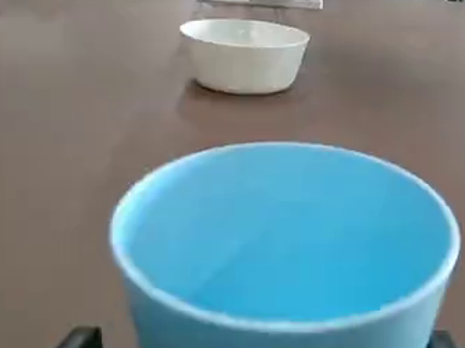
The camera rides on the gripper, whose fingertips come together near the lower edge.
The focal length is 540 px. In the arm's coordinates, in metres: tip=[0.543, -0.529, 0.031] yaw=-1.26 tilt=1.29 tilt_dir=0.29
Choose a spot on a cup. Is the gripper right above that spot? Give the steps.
Cup: pixel (284, 293)
Where the gripper would land: (264, 337)
Error right in the image ≈ 0.005 m
Error up in the image ≈ 0.005 m
Image right, in the arm's axes = (cos(yaw), sin(yaw)) = (cos(-1.26), sin(-1.26)) = (0.306, -0.952)
Image up, in the arm's axes = (-sin(yaw), cos(yaw)) = (0.952, 0.306)
Move = error right × image right + error up × image up = 0.005 × (0.306, -0.952) + 0.005 × (0.952, 0.306) = (0.006, -0.003) m
Goal = tip + move = (0.543, -0.529) + (0.006, -0.003) = (0.549, -0.532) m
Distance to move = √(0.006² + (-0.003)²) = 0.007 m
Lined up (within 0.02 m)? 0.007 < 0.02, so yes
